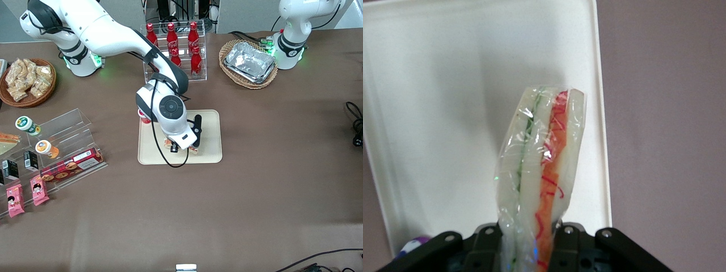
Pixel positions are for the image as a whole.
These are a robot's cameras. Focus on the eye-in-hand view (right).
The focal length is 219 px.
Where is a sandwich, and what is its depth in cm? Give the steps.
Position in the image: (539, 170)
Endpoints: (496, 172), (573, 186)
Size in pixels = √((573 - 496)² + (186 - 172)²) = 78 px
True size ≈ 4.7 cm
Distance = focal length × true size / size in pixels = 219 × 4.7 / 78 = 13.2 cm
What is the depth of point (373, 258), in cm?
28.4
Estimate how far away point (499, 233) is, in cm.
11.1
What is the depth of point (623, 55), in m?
0.226
